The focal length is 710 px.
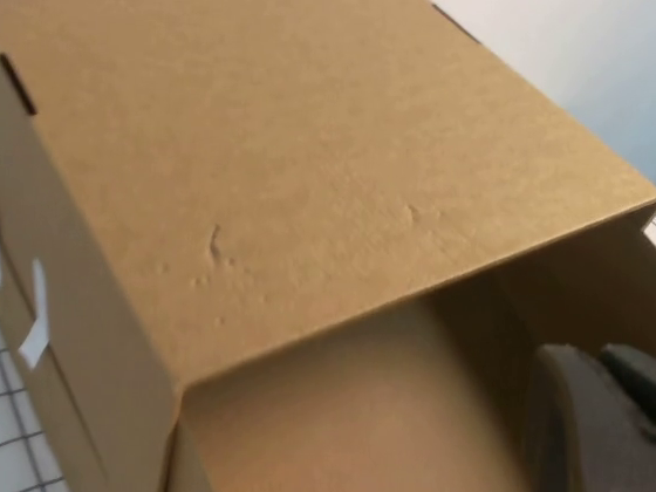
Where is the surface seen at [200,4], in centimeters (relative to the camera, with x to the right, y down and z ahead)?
(-6.9, -13.2, 39.1)

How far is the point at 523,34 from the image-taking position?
78.9 centimetres

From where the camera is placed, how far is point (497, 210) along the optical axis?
12.86 inches

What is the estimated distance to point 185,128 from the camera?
314 millimetres

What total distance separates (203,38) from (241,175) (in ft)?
0.352

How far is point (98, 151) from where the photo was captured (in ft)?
0.954

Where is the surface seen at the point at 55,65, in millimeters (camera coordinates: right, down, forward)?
(-123, -82, 325)

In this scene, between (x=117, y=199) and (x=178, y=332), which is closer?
(x=178, y=332)

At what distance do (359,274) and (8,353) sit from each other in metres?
0.369

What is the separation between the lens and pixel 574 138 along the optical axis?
38.4 cm

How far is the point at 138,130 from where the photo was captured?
306 millimetres

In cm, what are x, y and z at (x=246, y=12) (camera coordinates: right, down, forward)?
(-4.5, -13.0, 39.6)

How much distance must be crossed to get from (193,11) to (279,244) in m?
0.173

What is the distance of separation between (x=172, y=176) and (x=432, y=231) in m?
0.111

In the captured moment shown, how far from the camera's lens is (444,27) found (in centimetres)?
43.9

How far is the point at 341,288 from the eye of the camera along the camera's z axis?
268 mm

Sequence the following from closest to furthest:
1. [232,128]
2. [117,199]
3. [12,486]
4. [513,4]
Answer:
[117,199], [232,128], [12,486], [513,4]

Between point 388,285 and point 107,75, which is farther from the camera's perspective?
point 107,75

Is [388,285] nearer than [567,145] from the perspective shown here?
Yes

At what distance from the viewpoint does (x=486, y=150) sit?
0.359 meters

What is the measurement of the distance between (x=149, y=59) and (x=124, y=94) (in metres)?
0.033

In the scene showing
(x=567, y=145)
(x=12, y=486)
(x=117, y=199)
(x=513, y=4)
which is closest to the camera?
(x=117, y=199)

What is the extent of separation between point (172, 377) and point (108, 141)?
0.119 m
